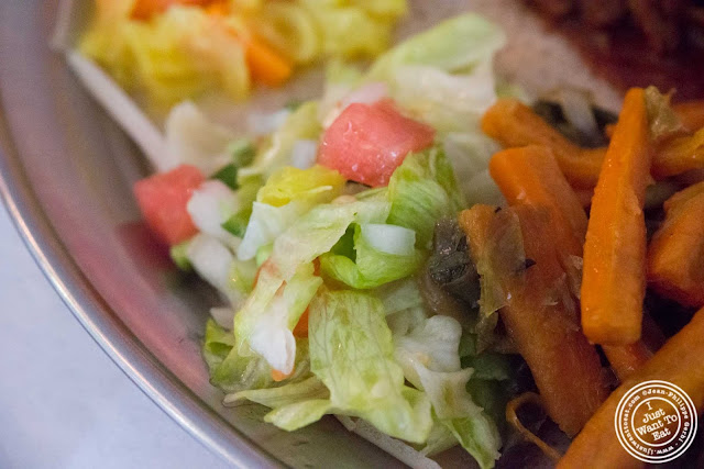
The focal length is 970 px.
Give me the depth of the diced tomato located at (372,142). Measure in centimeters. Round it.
22 centimeters
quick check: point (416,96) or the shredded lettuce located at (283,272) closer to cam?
The shredded lettuce located at (283,272)
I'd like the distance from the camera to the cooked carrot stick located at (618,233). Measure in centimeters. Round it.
19 centimeters
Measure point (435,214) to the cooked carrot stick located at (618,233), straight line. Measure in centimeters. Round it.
4 centimeters
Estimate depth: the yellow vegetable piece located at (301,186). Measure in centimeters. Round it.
21 centimeters
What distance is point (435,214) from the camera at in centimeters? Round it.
21 centimeters
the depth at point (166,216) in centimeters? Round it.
25 centimeters
